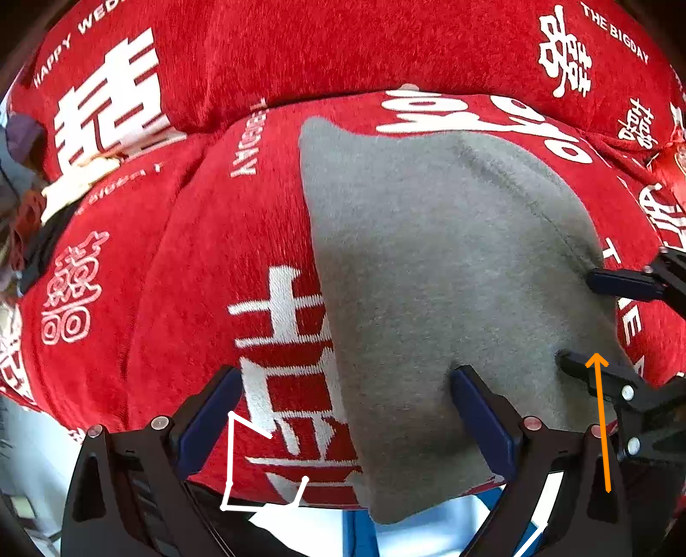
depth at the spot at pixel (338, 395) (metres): 0.151
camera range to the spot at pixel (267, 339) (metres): 0.166
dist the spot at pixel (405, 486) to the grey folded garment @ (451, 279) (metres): 0.098
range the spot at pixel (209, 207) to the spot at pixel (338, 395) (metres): 0.217
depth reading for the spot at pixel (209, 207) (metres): 0.236
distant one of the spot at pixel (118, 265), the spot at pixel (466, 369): spot at pixel (118, 265)
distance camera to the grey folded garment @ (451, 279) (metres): 0.114
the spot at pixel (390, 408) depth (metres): 0.099
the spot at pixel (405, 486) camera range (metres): 0.092
